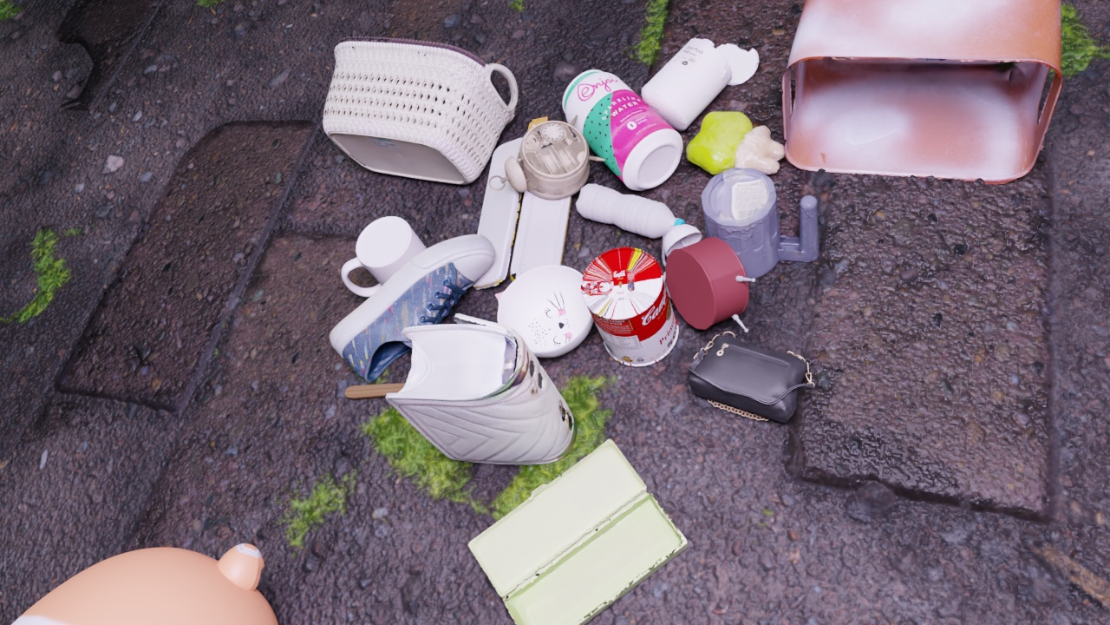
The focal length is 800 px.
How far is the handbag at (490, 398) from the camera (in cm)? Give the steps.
Edges: (387, 401), (565, 401)
Physical size ≈ 18.3 cm
Apparent size = 565 − 387 = 178 px
Distance = focal length × physical size / apparent size = 800 × 18.3 / 178 = 82.2 cm
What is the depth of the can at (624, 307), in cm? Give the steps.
Edges: (607, 250), (656, 362)
Physical size ≈ 13.3 cm
Apparent size = √((656 − 607)² + (362 − 250)²) = 122 px
Distance = focal length × physical size / apparent size = 800 × 13.3 / 122 = 87.2 cm
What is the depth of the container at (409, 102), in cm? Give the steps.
Edges: (322, 111), (516, 110)
Physical size ≈ 26.0 cm
Apparent size = √((516 − 322)² + (111 − 110)²) = 194 px
Distance = focal length × physical size / apparent size = 800 × 26.0 / 194 = 107.2 cm
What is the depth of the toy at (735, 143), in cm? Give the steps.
Edges: (686, 148), (784, 146)
Physical size ≈ 12.0 cm
Apparent size = √((784 − 686)² + (148 − 146)²) = 98 px
Distance = focal length × physical size / apparent size = 800 × 12.0 / 98 = 98.0 cm
